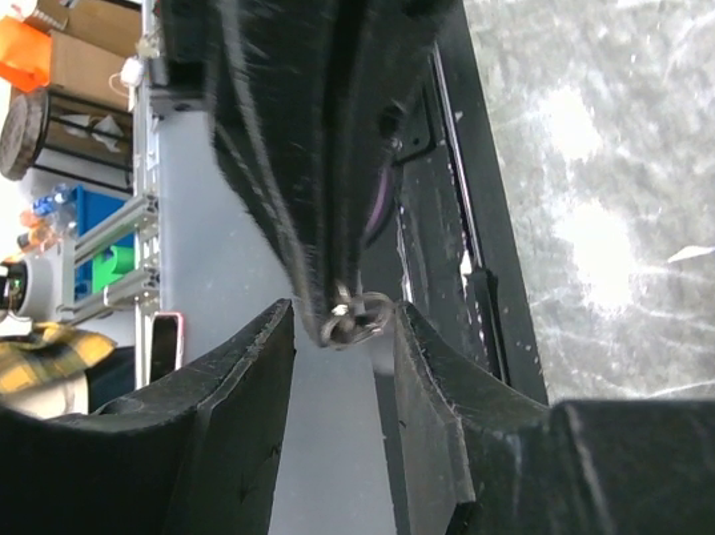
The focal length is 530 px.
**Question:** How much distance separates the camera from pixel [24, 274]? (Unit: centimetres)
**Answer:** The camera sees pixel [24, 274] at a depth of 91.7 cm.

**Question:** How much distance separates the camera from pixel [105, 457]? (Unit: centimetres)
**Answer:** The camera sees pixel [105, 457] at a depth of 4.8 cm.

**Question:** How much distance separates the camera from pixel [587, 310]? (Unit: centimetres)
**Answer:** The camera sees pixel [587, 310] at a depth of 37.6 cm.

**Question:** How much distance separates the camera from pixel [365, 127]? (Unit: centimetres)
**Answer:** The camera sees pixel [365, 127] at a depth of 13.1 cm.

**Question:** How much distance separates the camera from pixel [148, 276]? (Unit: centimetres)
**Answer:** The camera sees pixel [148, 276] at a depth of 77.6 cm.

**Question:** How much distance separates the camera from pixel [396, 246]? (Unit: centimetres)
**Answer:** The camera sees pixel [396, 246] at a depth of 49.2 cm.

